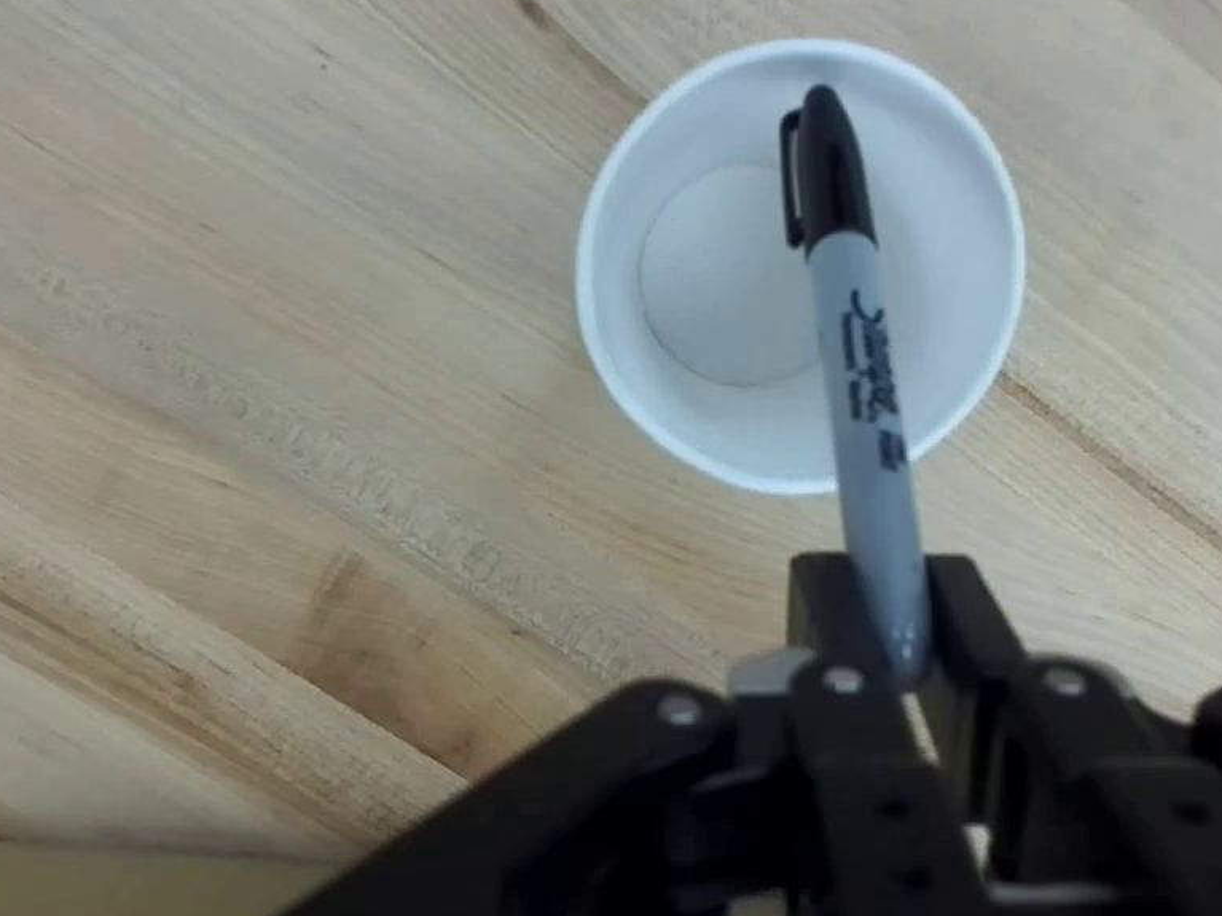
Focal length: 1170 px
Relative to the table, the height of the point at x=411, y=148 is 0.0 cm.
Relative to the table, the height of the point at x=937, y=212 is 8.1 cm.
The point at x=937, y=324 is 8.2 cm above the table.
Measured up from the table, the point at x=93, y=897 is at 3.1 cm.
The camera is 34.1 cm above the table.
